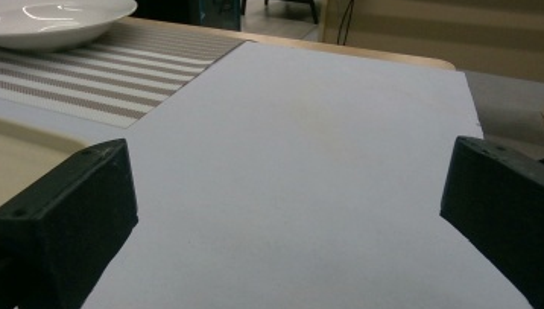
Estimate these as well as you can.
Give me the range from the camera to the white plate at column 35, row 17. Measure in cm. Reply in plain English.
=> The estimated depth of the white plate at column 35, row 17 from the camera is 44.1 cm.
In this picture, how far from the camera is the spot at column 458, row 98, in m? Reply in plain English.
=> The spot at column 458, row 98 has a depth from the camera of 0.300 m.
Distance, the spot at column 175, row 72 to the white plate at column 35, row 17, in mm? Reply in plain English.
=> The distance from the spot at column 175, row 72 to the white plate at column 35, row 17 is 266 mm.
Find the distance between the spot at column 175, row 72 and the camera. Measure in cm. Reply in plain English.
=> The estimated depth of the spot at column 175, row 72 from the camera is 33.7 cm.
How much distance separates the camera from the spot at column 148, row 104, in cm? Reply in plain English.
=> The depth of the spot at column 148, row 104 is 27.9 cm.
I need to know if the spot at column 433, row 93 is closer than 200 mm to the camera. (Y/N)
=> N
